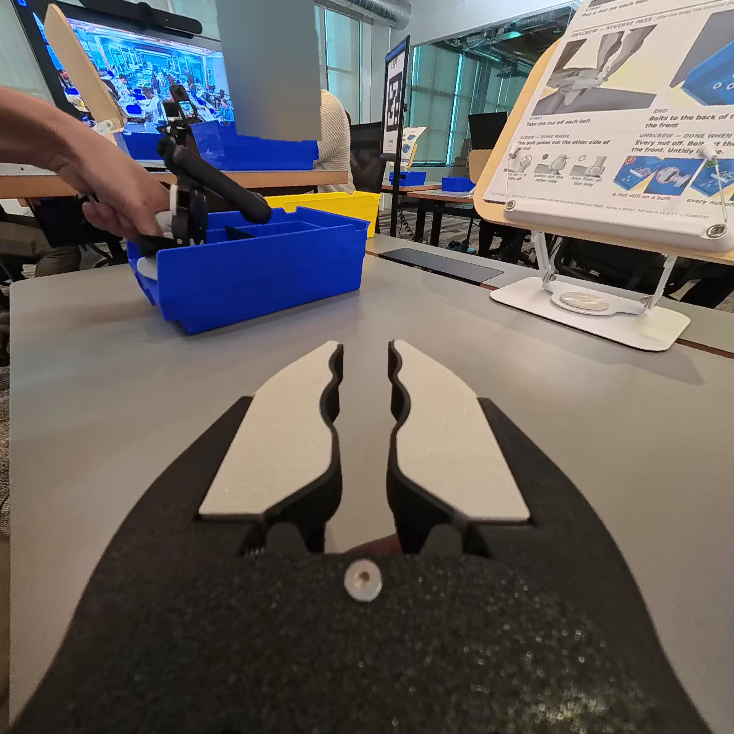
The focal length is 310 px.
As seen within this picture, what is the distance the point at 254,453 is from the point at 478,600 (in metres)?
0.055

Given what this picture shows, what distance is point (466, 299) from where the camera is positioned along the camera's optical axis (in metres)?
0.482

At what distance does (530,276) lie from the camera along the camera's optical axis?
0.578 m

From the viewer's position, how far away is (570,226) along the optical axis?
35.1 centimetres

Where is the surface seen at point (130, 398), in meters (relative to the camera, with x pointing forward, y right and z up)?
(0.274, -0.211, -0.028)

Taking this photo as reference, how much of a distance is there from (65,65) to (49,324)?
1.099m

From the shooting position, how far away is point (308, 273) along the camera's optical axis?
429 mm

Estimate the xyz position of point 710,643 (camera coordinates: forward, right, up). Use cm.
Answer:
(14.0, 15.6, -12.6)

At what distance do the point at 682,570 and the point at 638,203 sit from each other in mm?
334

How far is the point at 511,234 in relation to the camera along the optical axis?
2.561 metres

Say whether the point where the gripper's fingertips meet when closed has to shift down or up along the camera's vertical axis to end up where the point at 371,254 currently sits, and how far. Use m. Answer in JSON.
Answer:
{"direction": "up", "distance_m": 0.251}

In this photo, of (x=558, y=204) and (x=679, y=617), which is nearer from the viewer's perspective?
(x=679, y=617)

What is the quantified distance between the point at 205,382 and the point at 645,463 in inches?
14.55

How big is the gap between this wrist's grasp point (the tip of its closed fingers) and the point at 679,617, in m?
0.199

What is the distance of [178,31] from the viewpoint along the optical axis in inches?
110.84

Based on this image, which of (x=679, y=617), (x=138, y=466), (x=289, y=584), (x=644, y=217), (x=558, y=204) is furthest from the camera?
(x=558, y=204)

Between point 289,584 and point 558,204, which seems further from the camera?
point 558,204

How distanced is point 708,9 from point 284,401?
54.5cm

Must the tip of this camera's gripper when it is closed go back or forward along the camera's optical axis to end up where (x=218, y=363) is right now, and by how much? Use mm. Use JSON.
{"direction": "forward", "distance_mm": 180}

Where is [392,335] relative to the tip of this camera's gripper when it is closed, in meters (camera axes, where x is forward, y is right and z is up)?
(0.236, 0.031, 0.029)

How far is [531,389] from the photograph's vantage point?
0.294 m

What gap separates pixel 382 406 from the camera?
0.271 meters

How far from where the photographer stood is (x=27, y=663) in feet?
0.431

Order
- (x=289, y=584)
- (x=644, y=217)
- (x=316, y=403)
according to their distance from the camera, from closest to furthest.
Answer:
(x=289, y=584) < (x=316, y=403) < (x=644, y=217)

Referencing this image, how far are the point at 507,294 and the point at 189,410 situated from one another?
46.1 cm

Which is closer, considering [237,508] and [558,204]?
[237,508]

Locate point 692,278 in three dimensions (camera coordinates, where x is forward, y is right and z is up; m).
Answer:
(1.282, 1.353, 0.368)
